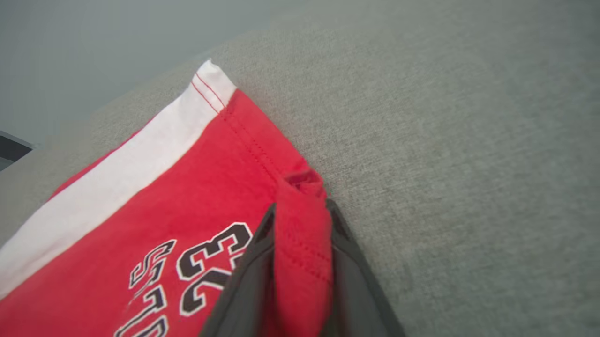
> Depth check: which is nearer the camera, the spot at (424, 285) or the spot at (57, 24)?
The spot at (424, 285)
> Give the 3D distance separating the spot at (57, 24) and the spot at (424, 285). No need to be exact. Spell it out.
Six hundred fifty-four millimetres
